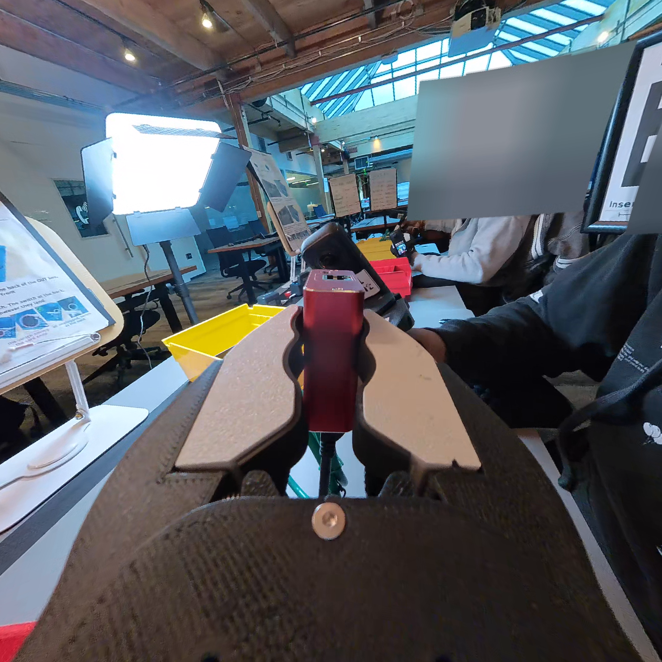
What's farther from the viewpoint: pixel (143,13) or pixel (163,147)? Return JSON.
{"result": "pixel (143,13)"}
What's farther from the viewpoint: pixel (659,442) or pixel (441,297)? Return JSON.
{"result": "pixel (441,297)"}
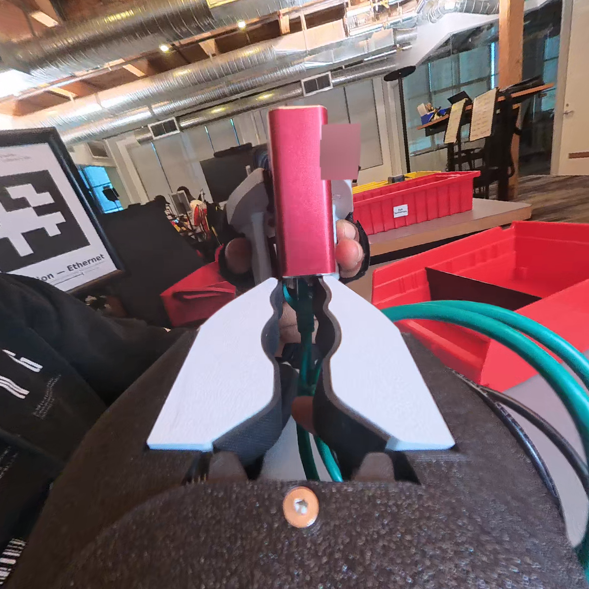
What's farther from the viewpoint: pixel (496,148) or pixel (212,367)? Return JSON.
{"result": "pixel (496,148)"}
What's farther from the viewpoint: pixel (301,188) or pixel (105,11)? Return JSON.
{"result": "pixel (105,11)"}
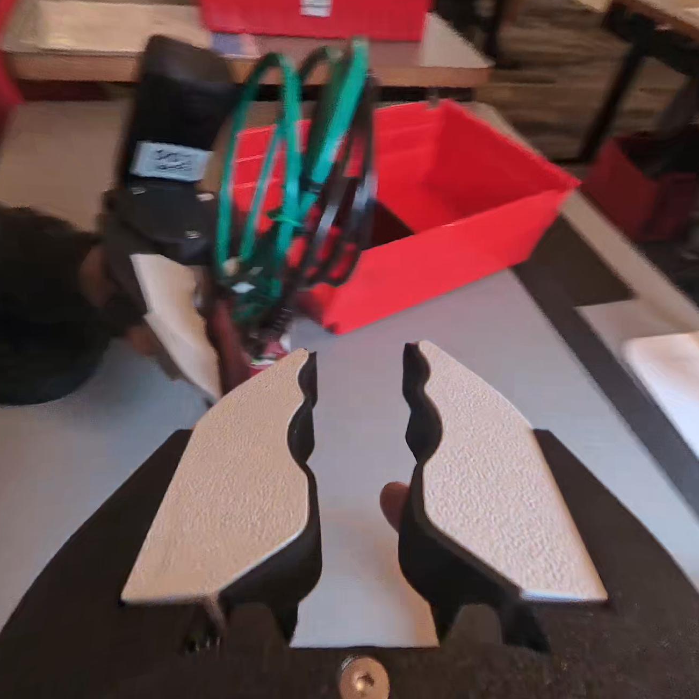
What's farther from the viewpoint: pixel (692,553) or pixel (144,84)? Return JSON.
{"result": "pixel (692,553)"}
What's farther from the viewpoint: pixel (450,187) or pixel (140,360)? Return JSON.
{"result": "pixel (450,187)"}
